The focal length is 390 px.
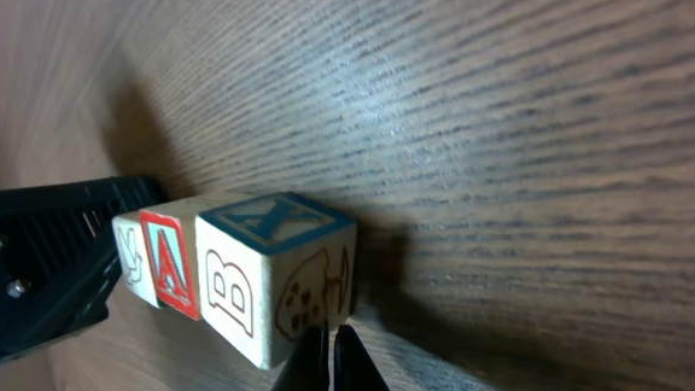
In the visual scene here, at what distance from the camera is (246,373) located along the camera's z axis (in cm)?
15.8

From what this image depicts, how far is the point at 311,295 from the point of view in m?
0.09

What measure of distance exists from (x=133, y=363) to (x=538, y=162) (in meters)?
0.31

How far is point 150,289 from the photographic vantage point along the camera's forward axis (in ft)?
0.40

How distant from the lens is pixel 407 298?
94mm

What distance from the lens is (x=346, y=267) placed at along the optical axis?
0.10 m

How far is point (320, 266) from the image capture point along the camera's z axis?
0.09 metres

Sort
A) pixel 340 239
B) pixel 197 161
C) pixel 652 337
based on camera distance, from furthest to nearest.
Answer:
pixel 197 161 → pixel 340 239 → pixel 652 337

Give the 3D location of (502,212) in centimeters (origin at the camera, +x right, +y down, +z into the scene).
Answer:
(2.9, 0.3, 7.4)

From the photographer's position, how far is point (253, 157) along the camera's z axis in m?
0.12

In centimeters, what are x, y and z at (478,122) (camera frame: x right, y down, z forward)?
(2.4, -1.4, 7.4)

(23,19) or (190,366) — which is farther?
(23,19)

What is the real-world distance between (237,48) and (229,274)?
70mm

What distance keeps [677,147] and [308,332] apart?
7.2cm

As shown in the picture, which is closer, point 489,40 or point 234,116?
point 489,40

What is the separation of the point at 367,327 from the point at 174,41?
0.398 ft

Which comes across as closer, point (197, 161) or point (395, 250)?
point (395, 250)

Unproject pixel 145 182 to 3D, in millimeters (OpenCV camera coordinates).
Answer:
(-92, -6, 174)

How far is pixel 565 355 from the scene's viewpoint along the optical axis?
7.2 centimetres

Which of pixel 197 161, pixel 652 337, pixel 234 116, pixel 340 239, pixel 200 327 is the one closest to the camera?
pixel 652 337

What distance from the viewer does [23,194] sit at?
15.1 cm

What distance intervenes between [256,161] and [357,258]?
46 millimetres

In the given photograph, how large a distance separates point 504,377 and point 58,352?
2.188ft
